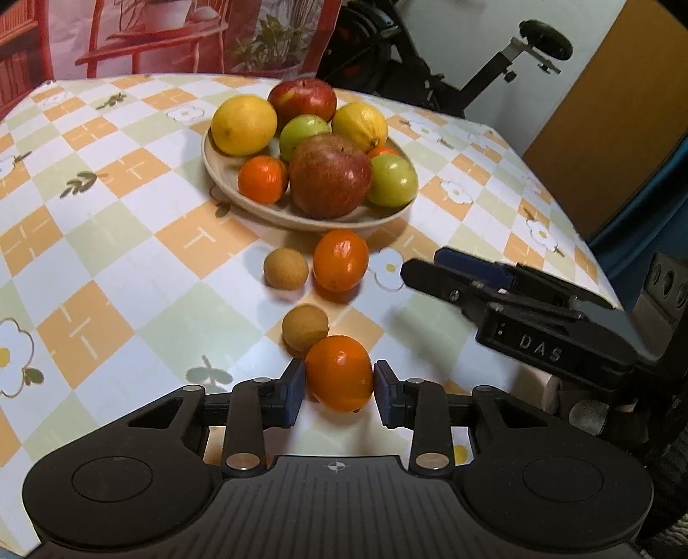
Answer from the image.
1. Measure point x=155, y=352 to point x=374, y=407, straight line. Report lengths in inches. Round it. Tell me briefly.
About 5 inches.
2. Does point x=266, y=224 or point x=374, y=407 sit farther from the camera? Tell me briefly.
Point x=266, y=224, I'd say.
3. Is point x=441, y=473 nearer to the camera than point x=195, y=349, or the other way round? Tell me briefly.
Point x=441, y=473 is closest.
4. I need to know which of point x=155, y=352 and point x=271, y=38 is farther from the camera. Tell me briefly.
Point x=271, y=38, by depth.
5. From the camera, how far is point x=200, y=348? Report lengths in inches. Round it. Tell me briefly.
7 inches from the camera.
